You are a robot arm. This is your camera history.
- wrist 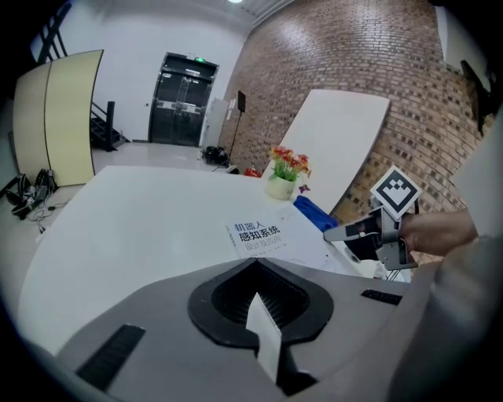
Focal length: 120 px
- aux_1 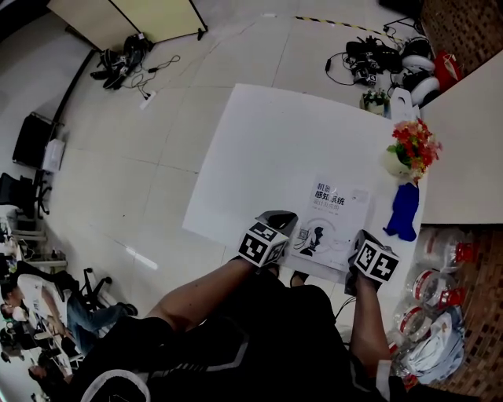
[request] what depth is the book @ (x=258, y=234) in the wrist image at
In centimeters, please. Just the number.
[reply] 25.0
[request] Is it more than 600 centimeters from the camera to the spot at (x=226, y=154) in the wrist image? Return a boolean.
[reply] false
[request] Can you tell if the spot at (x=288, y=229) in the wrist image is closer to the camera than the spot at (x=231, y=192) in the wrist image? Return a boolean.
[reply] true
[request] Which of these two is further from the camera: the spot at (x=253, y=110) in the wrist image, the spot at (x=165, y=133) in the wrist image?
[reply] spot at (x=165, y=133) in the wrist image
